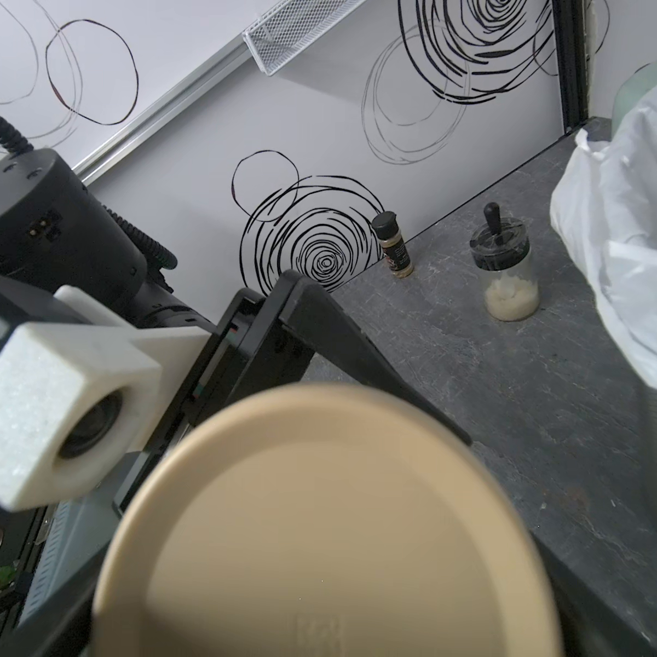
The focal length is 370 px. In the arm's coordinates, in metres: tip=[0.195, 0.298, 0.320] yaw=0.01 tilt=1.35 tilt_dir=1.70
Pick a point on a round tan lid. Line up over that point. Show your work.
Round tan lid: at (322, 530)
Spot straight below the gripper: (323, 536)
Offset right in the image ~ 0.016 m
Offset up in the image ~ -0.013 m
Image right, in the arm's axes = (cos(yaw), sin(yaw)) = (cos(0.01), sin(0.01)) = (1.000, 0.010)
Image up, in the arm's axes = (-sin(yaw), cos(yaw)) = (-0.010, 1.000)
Move = offset right * image right + offset up * image up = 0.016 * (1.000, 0.010) + (-0.013) * (-0.010, 1.000) = (0.016, -0.013) m
New position = tip + move = (0.195, 0.298) + (0.016, -0.013) = (0.211, 0.285) m
Length of the move = sqrt(0.016**2 + (-0.013)**2) = 0.021 m
Already lined up (within 0.02 m)? 0.021 >= 0.02, so no
